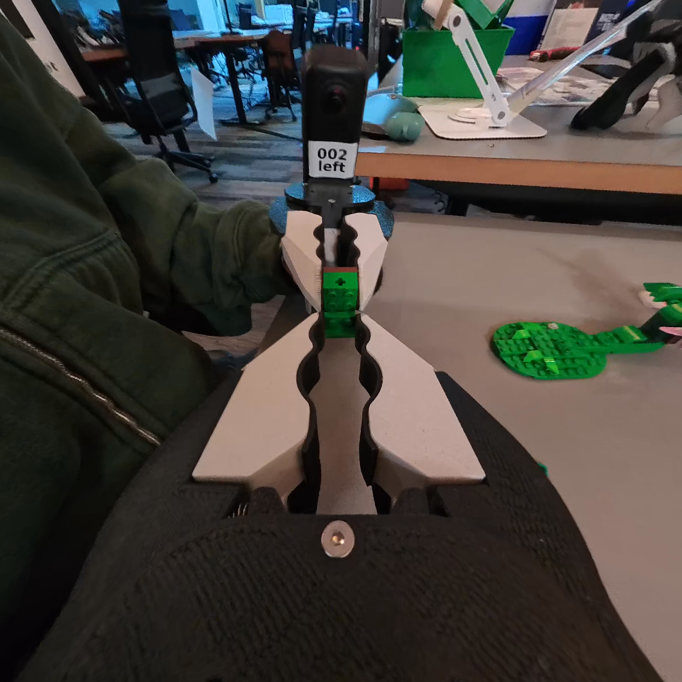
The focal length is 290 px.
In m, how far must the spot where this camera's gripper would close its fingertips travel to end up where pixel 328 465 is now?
0.115

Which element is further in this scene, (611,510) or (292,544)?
(611,510)

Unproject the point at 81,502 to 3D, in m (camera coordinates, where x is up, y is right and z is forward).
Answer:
(-0.100, -0.161, 0.178)

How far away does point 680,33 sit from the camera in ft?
1.194

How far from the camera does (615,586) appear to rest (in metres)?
0.157

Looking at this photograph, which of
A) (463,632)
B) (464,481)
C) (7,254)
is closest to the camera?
(463,632)

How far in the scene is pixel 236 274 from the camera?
30.0cm

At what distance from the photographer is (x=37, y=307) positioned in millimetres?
154

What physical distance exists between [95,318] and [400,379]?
20.2 cm

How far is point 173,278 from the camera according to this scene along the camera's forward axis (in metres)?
0.309

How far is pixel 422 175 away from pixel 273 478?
451 millimetres

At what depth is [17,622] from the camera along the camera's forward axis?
0.499 ft

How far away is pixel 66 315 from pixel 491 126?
0.587 meters

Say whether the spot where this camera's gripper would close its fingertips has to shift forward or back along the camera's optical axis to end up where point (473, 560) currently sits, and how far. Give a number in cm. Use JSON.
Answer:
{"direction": "back", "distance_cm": 10.6}

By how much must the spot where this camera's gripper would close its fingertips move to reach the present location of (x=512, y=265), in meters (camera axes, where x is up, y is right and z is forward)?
(0.078, 0.210, 0.197)

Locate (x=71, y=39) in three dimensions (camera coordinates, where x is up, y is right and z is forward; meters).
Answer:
(0.471, -0.421, 0.447)

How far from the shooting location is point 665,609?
0.495ft

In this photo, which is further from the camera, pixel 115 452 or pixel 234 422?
pixel 115 452

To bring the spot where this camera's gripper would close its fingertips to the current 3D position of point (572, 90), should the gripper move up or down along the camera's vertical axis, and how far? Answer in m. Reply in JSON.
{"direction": "up", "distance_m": 0.548}

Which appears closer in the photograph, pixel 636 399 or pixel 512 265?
pixel 636 399

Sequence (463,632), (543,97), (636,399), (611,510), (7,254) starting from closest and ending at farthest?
1. (463,632)
2. (7,254)
3. (611,510)
4. (636,399)
5. (543,97)

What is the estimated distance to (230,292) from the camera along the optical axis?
1.028 ft

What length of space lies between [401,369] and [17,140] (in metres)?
0.278

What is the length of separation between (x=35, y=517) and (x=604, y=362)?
0.402 m

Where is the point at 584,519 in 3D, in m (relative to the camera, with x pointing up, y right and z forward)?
(-0.111, 0.152, 0.178)

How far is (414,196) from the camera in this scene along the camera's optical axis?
6.394ft

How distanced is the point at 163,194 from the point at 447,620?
1.193 ft
